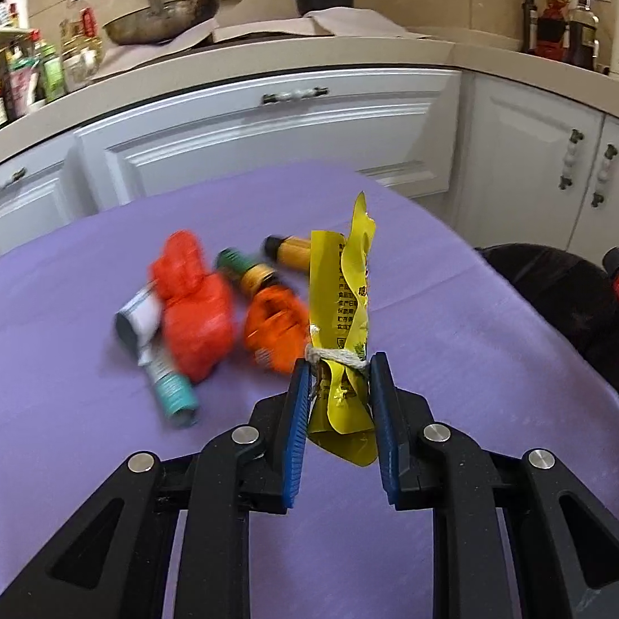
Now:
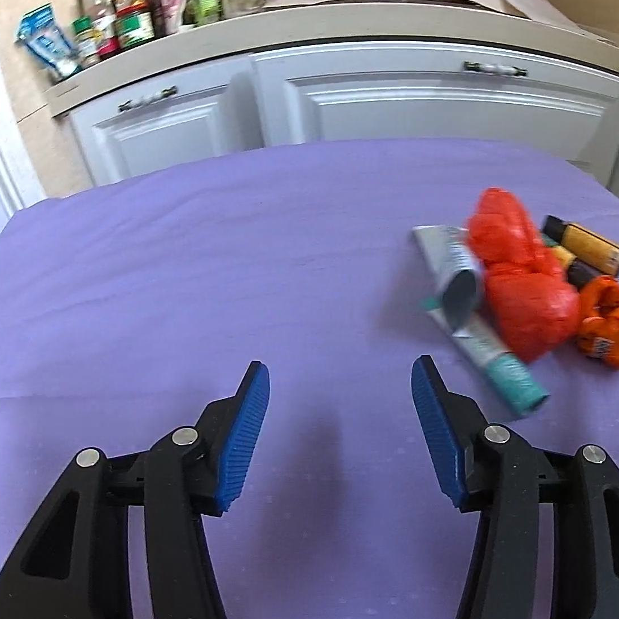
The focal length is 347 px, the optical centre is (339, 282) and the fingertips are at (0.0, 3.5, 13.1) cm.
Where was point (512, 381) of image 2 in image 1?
[166, 397]
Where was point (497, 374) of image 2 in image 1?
[158, 392]
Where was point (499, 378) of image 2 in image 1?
[159, 396]
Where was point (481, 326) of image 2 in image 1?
[163, 352]
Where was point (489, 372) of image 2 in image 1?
[156, 391]
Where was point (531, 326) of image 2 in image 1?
[178, 349]
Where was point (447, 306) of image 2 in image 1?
[125, 341]
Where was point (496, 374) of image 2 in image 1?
[158, 392]
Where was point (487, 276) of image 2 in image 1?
[163, 310]
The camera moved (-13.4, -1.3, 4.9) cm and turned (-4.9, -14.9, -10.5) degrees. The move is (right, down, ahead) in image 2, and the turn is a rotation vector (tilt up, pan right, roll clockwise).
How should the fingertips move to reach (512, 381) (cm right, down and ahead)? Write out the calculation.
Match in image 1: (166, 397)
Lens distortion: too large to triangulate
Depth ~ 13.8 cm
Right of the camera ~ 7.8 cm
Down from the camera ~ 4.5 cm
Offset = (right, down, depth) - fingertips = (7.8, 4.5, 13.8) - (0.0, 3.5, 13.1) = (7.8, 1.0, 0.7) cm
Between the fingers? no
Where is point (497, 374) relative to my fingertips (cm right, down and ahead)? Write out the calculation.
Match in image 1: (158, 392)
Lens distortion: too large to triangulate
Depth ~ 14.5 cm
Right of the camera ~ 7.4 cm
Down from the camera ~ 4.2 cm
Offset = (right, down, depth) - fingertips = (7.4, 4.2, 14.5) - (0.0, 3.5, 13.1) = (7.4, 0.7, 1.4) cm
Between the fingers? no
